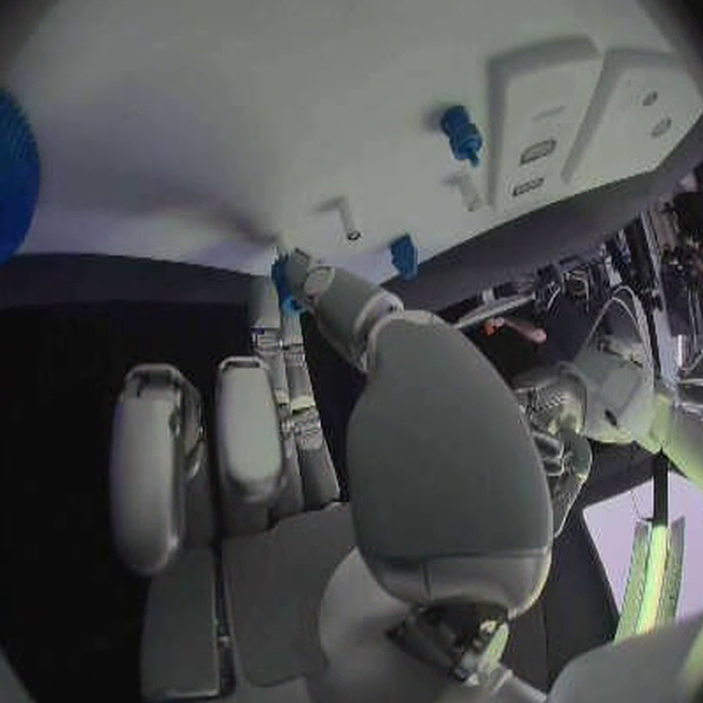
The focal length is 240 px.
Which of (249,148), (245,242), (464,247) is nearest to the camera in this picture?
(249,148)

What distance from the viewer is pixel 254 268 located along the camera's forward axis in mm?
152

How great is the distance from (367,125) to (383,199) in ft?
0.171

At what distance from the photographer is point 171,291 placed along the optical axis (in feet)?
0.412

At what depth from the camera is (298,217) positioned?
0.404 ft

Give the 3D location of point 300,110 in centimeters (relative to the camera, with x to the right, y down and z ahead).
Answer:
(-1.7, -6.9, 6.7)

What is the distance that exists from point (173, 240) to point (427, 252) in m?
0.215

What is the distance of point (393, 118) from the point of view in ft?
0.265

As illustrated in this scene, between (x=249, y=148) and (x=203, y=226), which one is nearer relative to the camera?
(x=249, y=148)

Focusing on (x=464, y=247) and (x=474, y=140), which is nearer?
(x=474, y=140)

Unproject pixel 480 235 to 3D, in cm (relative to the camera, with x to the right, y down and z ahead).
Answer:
(13.3, -9.7, 21.7)

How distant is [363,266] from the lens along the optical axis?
21.7cm

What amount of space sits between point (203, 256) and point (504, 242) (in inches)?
12.30

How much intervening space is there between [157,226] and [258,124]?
0.060 meters

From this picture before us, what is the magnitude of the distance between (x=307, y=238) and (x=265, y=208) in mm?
41

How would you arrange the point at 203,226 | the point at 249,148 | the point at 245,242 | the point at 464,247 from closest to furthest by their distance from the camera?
the point at 249,148 < the point at 203,226 < the point at 245,242 < the point at 464,247

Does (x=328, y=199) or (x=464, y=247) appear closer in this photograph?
(x=328, y=199)

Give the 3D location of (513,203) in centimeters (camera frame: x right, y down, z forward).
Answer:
(13.4, -9.9, 15.8)

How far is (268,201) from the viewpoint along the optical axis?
103 millimetres

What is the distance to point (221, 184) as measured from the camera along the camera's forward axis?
0.268 ft

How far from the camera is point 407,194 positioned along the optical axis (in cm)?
13.3

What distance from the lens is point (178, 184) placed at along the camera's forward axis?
0.071 metres

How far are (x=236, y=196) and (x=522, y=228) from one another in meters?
0.283
